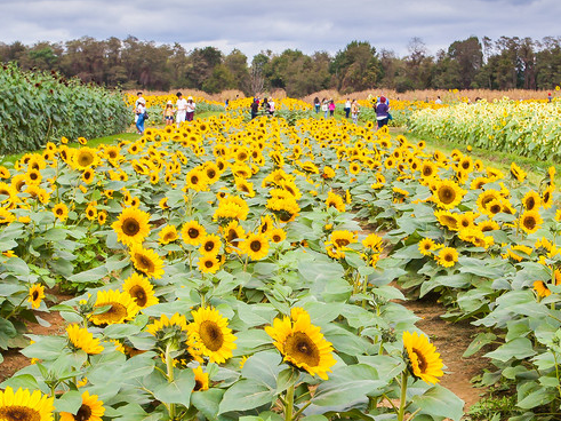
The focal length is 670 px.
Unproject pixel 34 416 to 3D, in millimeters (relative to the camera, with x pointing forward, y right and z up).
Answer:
(1591, -582, -489)

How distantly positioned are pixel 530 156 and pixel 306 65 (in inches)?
2519

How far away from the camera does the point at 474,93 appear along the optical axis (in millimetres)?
35913

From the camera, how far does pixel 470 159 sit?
6.38 metres

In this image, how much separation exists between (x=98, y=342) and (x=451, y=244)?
360 centimetres

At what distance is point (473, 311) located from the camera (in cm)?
414

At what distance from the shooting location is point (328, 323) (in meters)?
2.29

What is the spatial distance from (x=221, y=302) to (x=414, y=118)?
26.2 meters

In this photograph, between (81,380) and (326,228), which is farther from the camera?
(326,228)

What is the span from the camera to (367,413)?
2.28 metres

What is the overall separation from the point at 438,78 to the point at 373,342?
220 feet

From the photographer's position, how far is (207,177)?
17.3 ft

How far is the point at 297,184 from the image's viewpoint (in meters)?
6.47

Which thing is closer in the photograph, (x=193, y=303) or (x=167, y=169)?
(x=193, y=303)

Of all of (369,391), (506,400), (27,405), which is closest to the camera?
(27,405)

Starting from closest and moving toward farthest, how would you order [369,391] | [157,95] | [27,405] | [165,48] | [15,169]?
1. [27,405]
2. [369,391]
3. [15,169]
4. [157,95]
5. [165,48]

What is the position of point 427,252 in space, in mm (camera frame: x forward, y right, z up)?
(4680, 1027, -291)

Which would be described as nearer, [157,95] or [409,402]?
[409,402]

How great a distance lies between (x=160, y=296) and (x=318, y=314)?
4.57 feet

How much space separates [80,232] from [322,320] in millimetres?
3082

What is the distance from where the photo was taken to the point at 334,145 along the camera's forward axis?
10.2m

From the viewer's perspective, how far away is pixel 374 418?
7.00 ft

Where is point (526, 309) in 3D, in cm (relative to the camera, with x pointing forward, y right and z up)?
(319, 117, -47)
